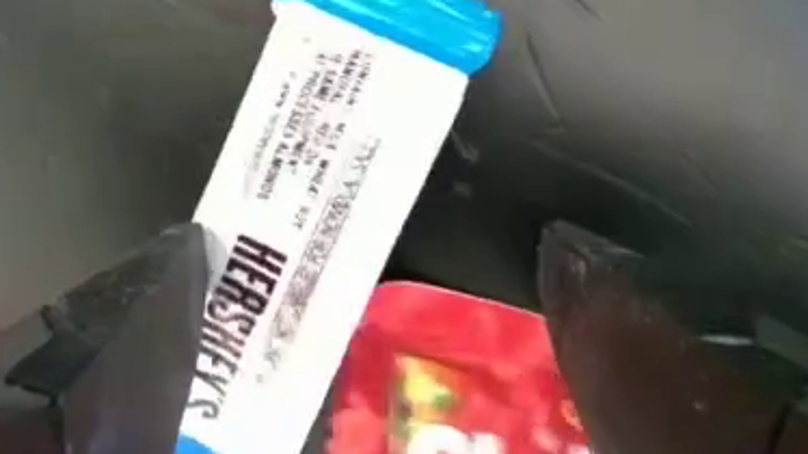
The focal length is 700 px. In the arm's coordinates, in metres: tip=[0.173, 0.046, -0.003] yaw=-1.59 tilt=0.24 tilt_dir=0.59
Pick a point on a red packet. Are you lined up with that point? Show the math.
Red packet: pixel (456, 414)
Spot straight below the gripper: (380, 255)
Gap right in the image ≈ 0.013 m
Gap up in the image ≈ -0.027 m
Image right, in the arm's axes = (cos(yaw), sin(yaw)) = (cos(-1.59), sin(-1.59)) = (-0.019, -1.000)
Image up, in the arm's axes = (-sin(yaw), cos(yaw)) = (1.000, -0.019)
Move = gap right × image right + gap up × image up = 0.013 × (-0.019, -1.000) + (-0.027) × (1.000, -0.019) = (-0.027, -0.012) m
Target = tip + move = (0.173, 0.046) + (-0.027, -0.012) = (0.146, 0.034) m
Length of the move = √((-0.027)² + (-0.012)²) = 0.030 m
Lined up (within 0.02 m)? 0.030 ≥ 0.02, so no
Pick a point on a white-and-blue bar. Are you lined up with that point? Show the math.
White-and-blue bar: pixel (327, 193)
Spot straight below the gripper: (380, 255)
Gap right in the image ≈ -0.008 m
Gap up in the image ≈ 0.011 m
Image right, in the arm's axes = (cos(yaw), sin(yaw)) = (cos(-1.59), sin(-1.59)) = (-0.019, -1.000)
Image up, in the arm's axes = (-sin(yaw), cos(yaw)) = (1.000, -0.019)
Move = gap right × image right + gap up × image up = -0.008 × (-0.019, -1.000) + 0.011 × (1.000, -0.019) = (0.011, 0.008) m
Target = tip + move = (0.173, 0.046) + (0.011, 0.008) = (0.184, 0.054) m
Length of the move = √(0.011² + 0.008²) = 0.014 m
Lined up (within 0.02 m)? 0.014 < 0.02, so yes
